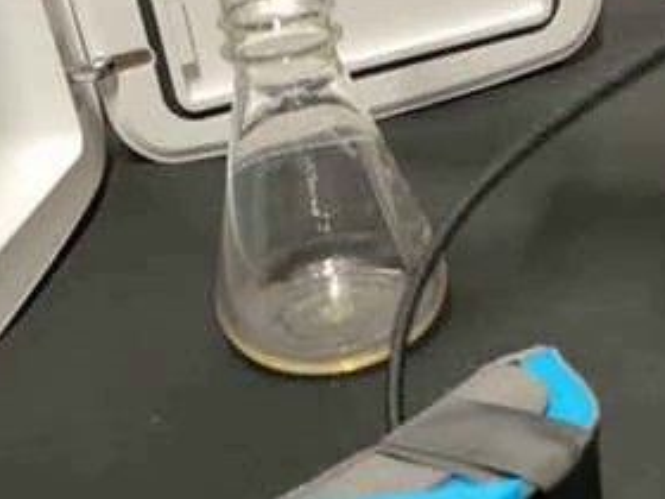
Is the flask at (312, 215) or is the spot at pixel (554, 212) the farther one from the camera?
The farther one is the spot at pixel (554, 212).
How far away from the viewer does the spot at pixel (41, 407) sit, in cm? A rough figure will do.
About 36 centimeters from the camera.
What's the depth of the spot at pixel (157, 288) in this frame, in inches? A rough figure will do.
16 inches.
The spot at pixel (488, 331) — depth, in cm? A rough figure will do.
Around 35 centimeters.
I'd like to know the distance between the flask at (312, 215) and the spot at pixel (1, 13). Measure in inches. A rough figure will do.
Estimated: 8 inches.
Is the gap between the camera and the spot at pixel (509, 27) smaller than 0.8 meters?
yes
